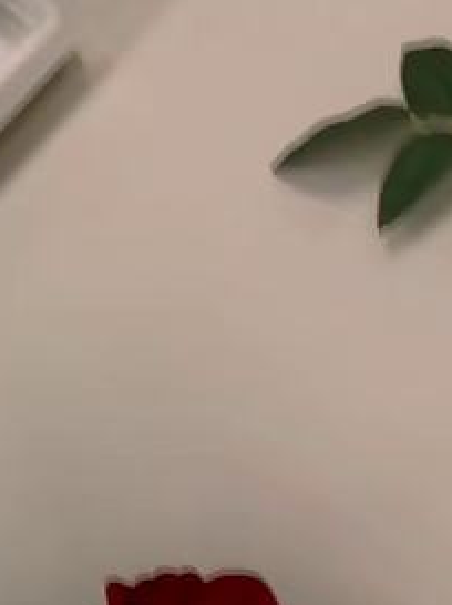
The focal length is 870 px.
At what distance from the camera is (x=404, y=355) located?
34.9 cm

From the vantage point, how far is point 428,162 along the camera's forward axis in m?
0.368

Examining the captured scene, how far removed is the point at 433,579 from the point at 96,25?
0.431 metres

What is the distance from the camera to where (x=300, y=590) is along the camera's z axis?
1.070 ft

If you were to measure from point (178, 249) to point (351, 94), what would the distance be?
0.382 ft

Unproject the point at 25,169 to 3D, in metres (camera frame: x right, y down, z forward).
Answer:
(-0.122, -0.081, 0.555)

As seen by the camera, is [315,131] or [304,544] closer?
[304,544]

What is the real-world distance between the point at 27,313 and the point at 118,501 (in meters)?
0.140

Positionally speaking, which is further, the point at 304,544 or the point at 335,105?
the point at 335,105

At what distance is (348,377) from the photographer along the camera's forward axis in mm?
358

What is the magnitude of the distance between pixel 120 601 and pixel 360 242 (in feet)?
0.613

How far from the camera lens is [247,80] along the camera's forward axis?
0.481 m

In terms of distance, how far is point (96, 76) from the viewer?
56.0 centimetres

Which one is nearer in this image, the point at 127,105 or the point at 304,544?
the point at 304,544

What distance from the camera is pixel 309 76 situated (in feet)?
1.496

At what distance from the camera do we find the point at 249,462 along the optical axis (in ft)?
1.199

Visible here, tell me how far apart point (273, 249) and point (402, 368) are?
3.86 inches

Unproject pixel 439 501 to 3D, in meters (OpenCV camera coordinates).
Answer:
(0.079, 0.074, 0.312)

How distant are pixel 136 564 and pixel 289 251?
6.12 inches

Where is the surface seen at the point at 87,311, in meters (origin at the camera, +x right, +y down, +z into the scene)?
(-0.071, 0.005, 0.464)

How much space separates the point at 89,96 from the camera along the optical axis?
1.823ft
